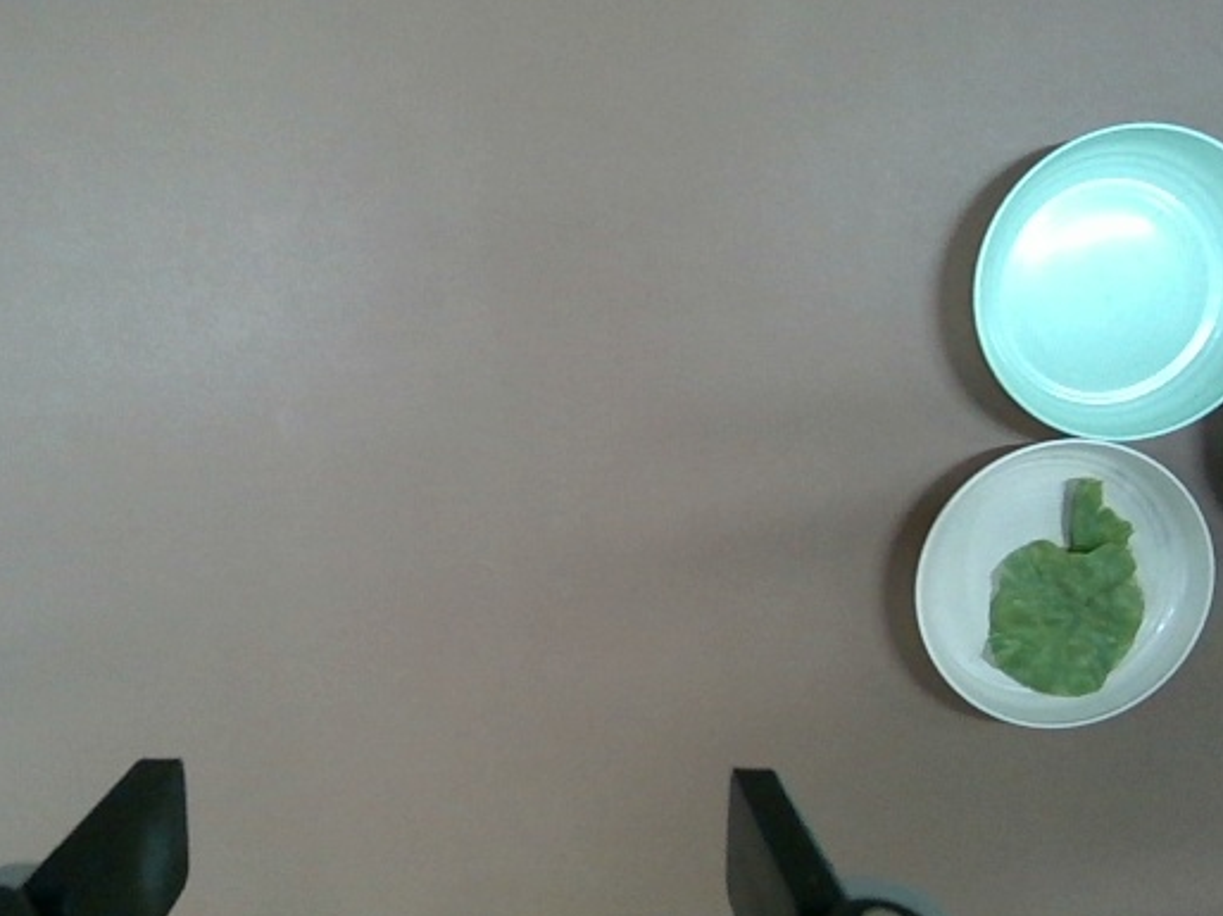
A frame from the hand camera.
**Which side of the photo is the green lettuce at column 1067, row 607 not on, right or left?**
left

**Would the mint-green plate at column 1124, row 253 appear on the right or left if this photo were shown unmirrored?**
right

